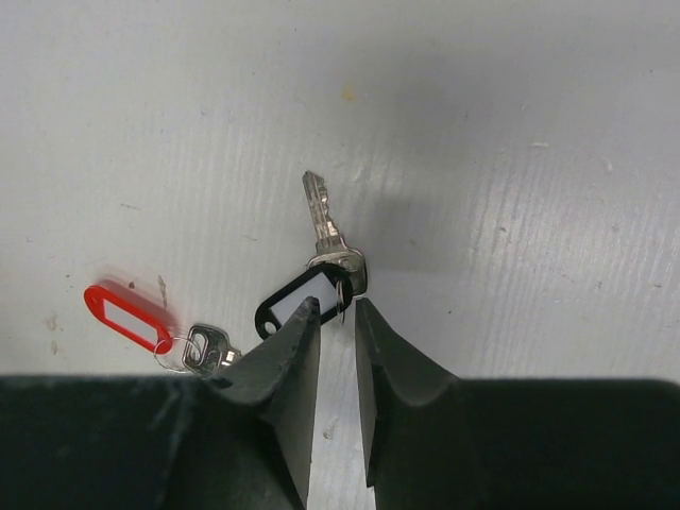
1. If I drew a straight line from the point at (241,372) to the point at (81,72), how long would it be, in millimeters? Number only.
167
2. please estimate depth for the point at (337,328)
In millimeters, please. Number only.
173
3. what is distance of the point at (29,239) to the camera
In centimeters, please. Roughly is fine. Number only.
20
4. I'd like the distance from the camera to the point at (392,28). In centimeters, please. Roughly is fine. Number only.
15
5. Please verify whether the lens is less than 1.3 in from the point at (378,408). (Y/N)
N
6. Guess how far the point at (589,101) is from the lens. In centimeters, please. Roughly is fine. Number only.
14
